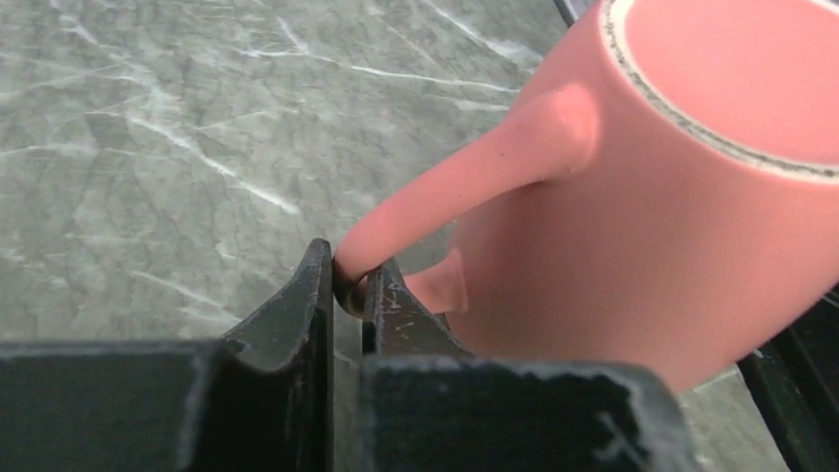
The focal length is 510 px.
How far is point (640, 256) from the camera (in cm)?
8.9
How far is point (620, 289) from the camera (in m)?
0.09
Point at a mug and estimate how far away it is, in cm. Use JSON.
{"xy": [661, 200], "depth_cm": 8.3}
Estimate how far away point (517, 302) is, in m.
0.12
